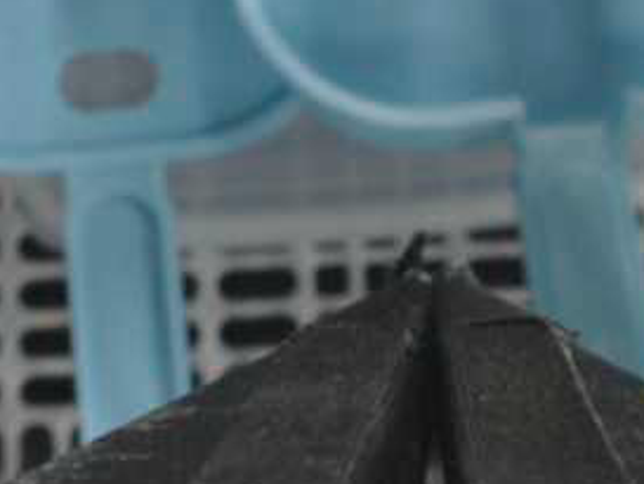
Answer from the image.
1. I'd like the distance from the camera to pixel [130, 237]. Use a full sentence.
From the viewpoint of this photo, pixel [130, 237] is 368 mm away.
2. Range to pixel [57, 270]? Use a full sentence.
The distance between the lens and pixel [57, 270] is 462 mm.
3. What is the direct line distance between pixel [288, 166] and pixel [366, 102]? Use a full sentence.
Pixel [288, 166] and pixel [366, 102] are 43 mm apart.
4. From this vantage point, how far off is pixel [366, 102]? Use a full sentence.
Measured from the camera, pixel [366, 102] is 335 mm away.
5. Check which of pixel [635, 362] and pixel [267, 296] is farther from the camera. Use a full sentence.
Comparing pixel [635, 362] with pixel [267, 296], the object at greater depth is pixel [267, 296].
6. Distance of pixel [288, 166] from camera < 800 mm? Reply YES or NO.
YES
